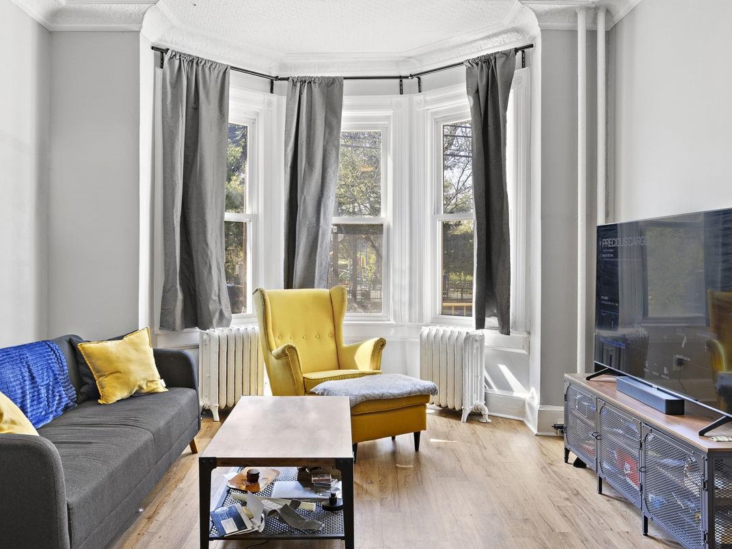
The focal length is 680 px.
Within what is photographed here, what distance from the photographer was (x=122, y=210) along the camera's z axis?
4.39 meters

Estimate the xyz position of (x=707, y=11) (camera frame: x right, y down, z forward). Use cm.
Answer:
(160, -124, 322)

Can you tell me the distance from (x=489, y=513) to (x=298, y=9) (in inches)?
127

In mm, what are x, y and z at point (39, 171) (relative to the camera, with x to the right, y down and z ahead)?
(-2050, -645, 4243)

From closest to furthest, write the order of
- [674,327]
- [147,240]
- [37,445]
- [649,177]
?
[37,445]
[674,327]
[649,177]
[147,240]

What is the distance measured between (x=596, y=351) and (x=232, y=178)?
297cm

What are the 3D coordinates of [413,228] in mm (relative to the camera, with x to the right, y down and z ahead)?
(373, -358, 5317)

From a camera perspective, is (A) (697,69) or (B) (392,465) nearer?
(A) (697,69)

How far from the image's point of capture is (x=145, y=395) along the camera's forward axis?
3.65m

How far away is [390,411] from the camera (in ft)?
13.3

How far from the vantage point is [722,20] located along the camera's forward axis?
3.08 m

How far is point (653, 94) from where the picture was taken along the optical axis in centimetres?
377

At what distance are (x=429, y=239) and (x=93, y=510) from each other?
3.48 meters

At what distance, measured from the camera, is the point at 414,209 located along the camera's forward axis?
17.5 feet

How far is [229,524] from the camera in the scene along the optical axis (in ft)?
8.81

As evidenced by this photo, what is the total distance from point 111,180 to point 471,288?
2.67m

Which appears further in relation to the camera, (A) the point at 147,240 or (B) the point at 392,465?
(A) the point at 147,240

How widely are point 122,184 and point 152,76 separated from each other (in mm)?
852

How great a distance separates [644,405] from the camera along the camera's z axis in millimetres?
3044

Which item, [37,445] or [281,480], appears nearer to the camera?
[37,445]

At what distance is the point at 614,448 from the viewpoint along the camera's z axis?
321 cm

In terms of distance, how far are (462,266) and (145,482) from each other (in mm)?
3001

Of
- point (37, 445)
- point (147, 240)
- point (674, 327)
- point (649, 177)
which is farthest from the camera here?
point (147, 240)
